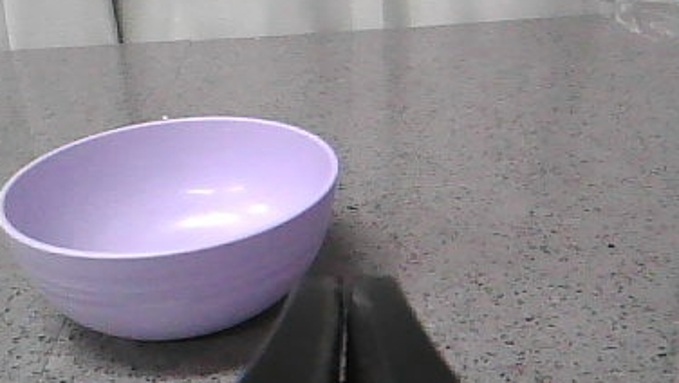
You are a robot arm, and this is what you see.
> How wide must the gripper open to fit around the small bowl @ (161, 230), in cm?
Close to 11.5 centimetres.
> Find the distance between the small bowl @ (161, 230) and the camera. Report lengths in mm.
I'd estimate 403 millimetres.
